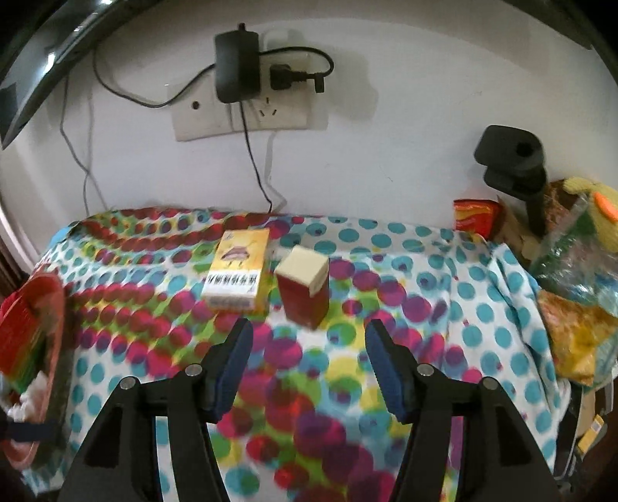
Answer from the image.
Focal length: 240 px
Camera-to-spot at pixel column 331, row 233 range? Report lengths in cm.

Depth: 27.8 cm.

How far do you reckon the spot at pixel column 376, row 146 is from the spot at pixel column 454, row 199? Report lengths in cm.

12.4 cm or so.

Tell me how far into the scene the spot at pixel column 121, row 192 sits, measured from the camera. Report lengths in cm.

The spot at pixel column 121, row 192 sits about 30.8 cm away.

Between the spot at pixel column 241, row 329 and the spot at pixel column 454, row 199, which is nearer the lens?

The spot at pixel column 241, row 329 is the nearer one.

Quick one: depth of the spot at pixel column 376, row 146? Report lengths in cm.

It's 23.1 cm away.

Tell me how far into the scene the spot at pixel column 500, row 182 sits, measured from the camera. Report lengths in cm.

Depth: 18.5 cm.

